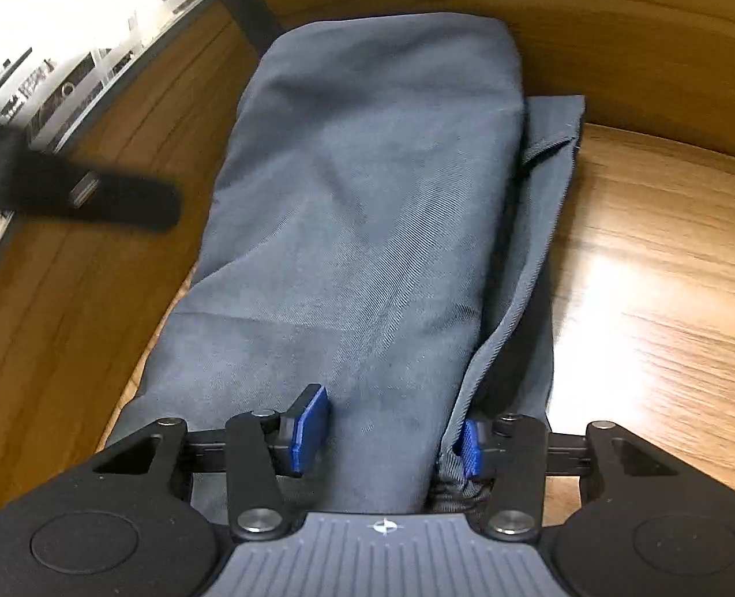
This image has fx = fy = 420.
(1) How far does the spot at pixel [252, 555] lie from the point of view of this shot? Tell me briefly.
Solution: Relative to the camera, the spot at pixel [252, 555] sits at a depth of 4.7 cm.
(2) How far does the spot at pixel [561, 363] lie from the point of view of this shot? Tell me briefly.
Solution: Relative to the camera, the spot at pixel [561, 363] sits at a depth of 15.3 cm.
(3) How far does the grey garment at [363, 224] lie from the point of view of this shot? Tell me briefly.
Solution: Relative to the camera, the grey garment at [363, 224] sits at a depth of 14.9 cm.
(4) How far does the spot at pixel [371, 54] lie from the point of view of this shot? Tell me briefly.
Solution: Relative to the camera, the spot at pixel [371, 54] sits at a depth of 18.3 cm.
(5) How far does the spot at pixel [308, 111] lie from the point of view of this shot? Tell me briefly.
Solution: Relative to the camera, the spot at pixel [308, 111] sits at a depth of 19.9 cm.
(6) How far does the spot at pixel [108, 151] lie from the point of view of this shot? Tell me briefly.
Solution: Relative to the camera, the spot at pixel [108, 151] sits at a depth of 23.1 cm.
(7) What is the distance between the grey garment at [363, 224] and the spot at pixel [371, 54], measured point to point? Tell me briefly.
Solution: distance from the grey garment at [363, 224] to the spot at pixel [371, 54] is roughly 10.0 cm
